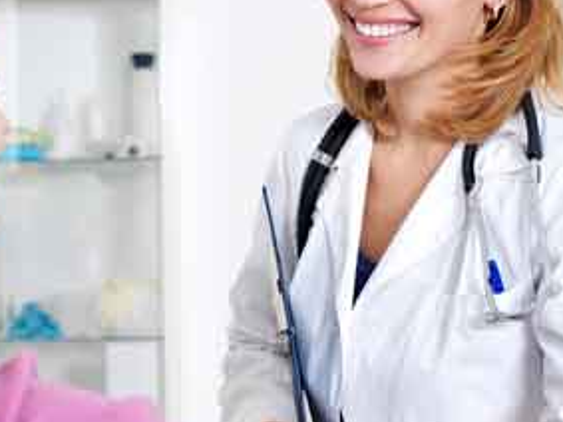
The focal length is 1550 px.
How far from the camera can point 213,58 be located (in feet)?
12.3

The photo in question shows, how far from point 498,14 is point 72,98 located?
7.09 ft

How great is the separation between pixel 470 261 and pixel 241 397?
1.17 feet

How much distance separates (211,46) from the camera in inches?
148

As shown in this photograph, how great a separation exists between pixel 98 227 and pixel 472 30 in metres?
2.16

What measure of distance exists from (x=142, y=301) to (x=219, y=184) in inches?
13.5

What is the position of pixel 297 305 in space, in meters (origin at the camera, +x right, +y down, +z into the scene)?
(0.02, 0.11, 1.77)

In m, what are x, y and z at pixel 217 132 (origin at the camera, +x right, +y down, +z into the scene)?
(-0.15, -0.19, 3.76)

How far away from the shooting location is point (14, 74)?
149 inches

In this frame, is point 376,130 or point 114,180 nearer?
point 376,130

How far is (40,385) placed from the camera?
126 centimetres

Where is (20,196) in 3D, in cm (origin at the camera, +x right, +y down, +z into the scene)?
(-64, -4, 379)

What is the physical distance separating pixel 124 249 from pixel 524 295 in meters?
2.27

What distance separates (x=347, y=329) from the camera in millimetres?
1698

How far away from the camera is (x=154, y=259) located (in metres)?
3.77

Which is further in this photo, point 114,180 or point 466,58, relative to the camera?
point 114,180

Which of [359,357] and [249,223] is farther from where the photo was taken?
[249,223]

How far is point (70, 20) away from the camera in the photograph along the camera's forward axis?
380cm

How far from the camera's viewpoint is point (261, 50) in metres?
3.76

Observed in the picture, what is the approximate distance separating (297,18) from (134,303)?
796 mm

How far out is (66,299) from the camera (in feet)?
12.4
